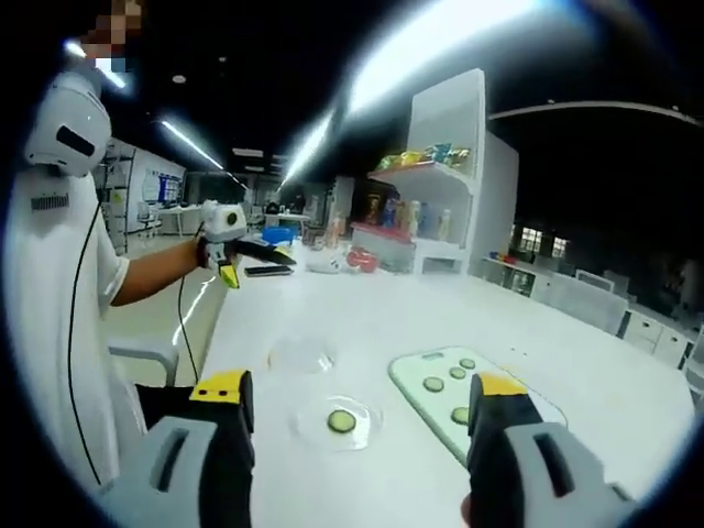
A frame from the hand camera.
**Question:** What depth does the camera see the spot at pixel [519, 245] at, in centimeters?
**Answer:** ~326.2cm

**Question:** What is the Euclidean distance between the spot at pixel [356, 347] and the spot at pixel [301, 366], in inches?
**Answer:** ~4.5in

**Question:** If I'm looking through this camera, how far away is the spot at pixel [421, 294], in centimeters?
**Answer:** ~77.0cm

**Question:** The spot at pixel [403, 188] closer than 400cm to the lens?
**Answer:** yes

